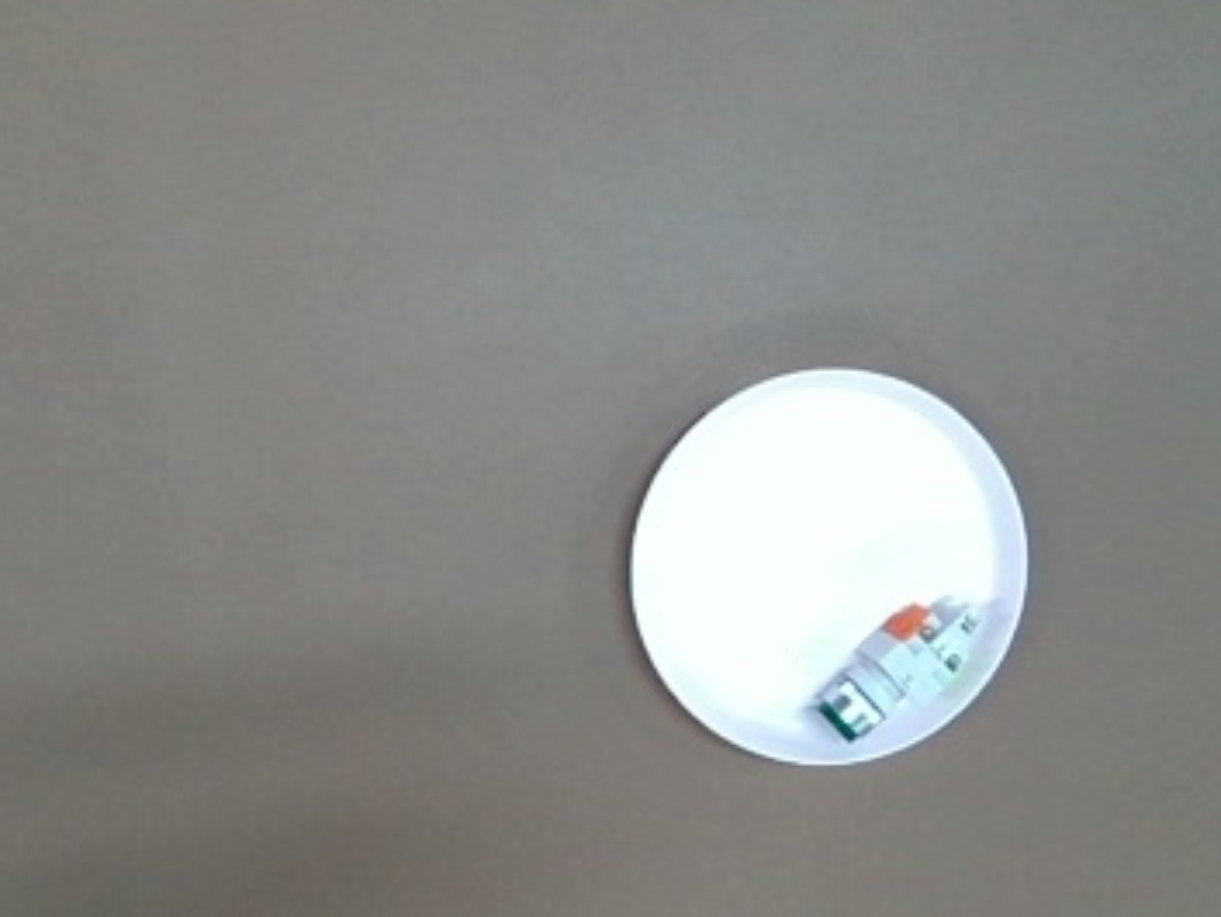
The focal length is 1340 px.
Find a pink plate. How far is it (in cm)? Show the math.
Position in the image: (766, 551)
Edge pixels: (627, 569), (1029, 569)
Span in pixels = 1029 − 627 = 402 px
Real span ≈ 18.8 cm
Depth = focal length × real span ÷ span in pixels = 1340 × 18.8 ÷ 402 = 62.7 cm
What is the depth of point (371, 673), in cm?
64.4
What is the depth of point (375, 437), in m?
0.631
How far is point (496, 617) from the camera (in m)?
0.641
